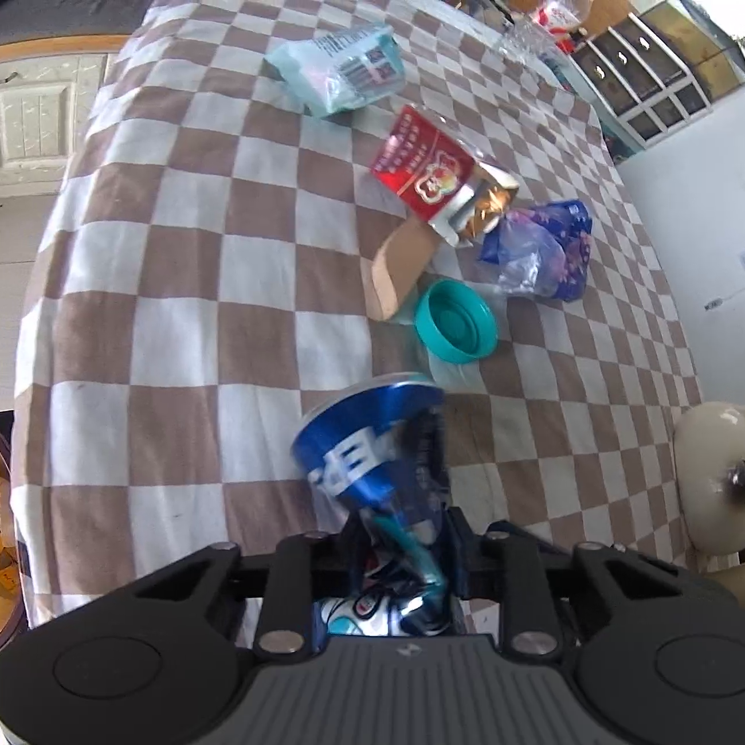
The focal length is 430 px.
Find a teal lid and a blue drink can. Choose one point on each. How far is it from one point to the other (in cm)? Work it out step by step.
Teal lid: at (455, 320), depth ≈ 24.1 cm
Blue drink can: at (374, 452), depth ≈ 11.6 cm
Offset across the image ≈ 7.5 cm
Depth offset = 24.1 − 11.6 = 12.5 cm
Straight-line distance = √(offset across the image² + depth offset²) = √(7.5² + 12.5²) = 14.6 cm
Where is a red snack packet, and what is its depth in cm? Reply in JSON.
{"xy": [438, 169], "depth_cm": 22.1}
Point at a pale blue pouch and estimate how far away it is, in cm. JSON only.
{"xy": [340, 71], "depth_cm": 21.5}
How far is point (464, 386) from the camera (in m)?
0.238
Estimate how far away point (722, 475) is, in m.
0.344
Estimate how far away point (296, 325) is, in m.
0.189
